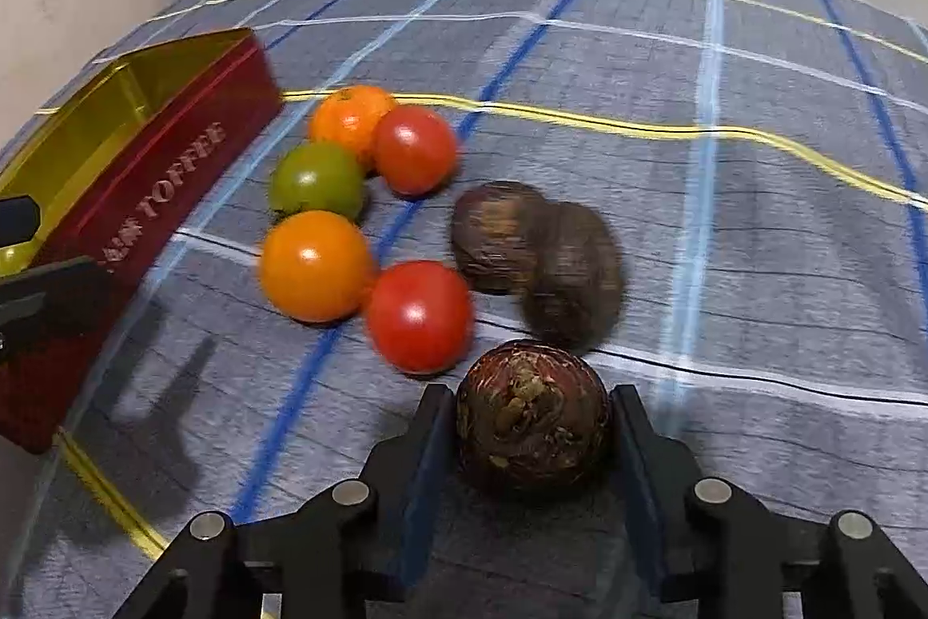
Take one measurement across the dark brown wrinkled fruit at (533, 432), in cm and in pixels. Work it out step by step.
Real size ≈ 3.7 cm
Opposite edges: (533, 341), (533, 500)
Size in pixels = 500 − 341 = 159 px
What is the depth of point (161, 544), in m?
0.100
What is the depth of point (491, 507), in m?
0.113
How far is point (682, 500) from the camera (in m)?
0.076
